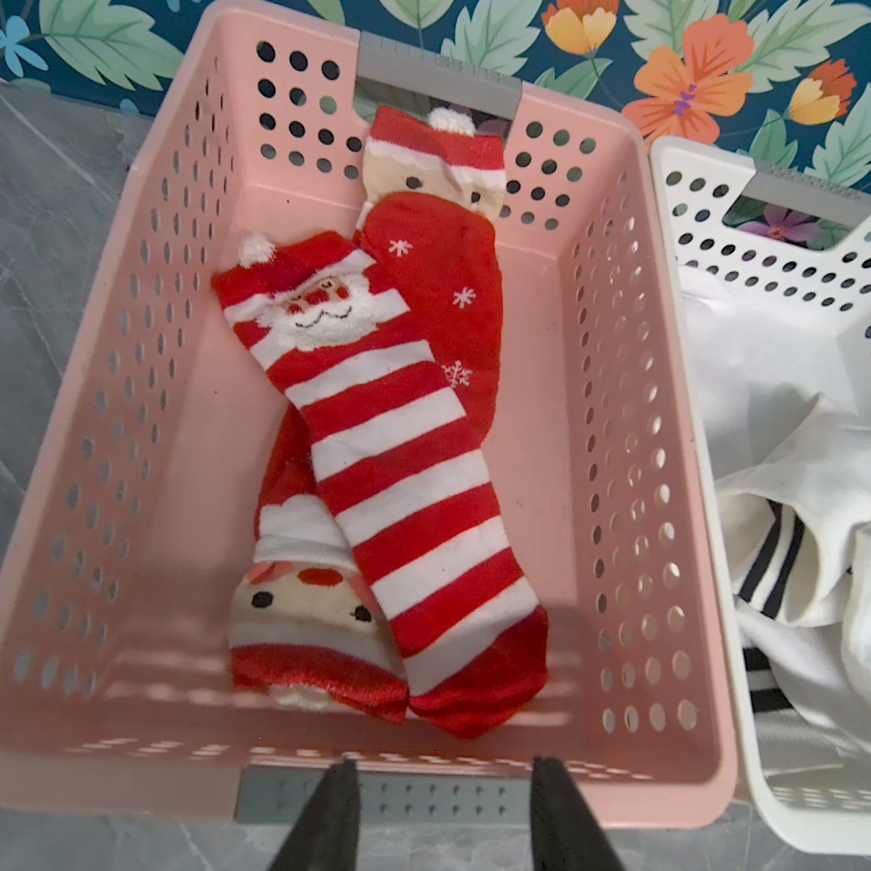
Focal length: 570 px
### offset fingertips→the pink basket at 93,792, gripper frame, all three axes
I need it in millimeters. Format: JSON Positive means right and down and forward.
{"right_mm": -84, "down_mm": 34, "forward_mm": 23}

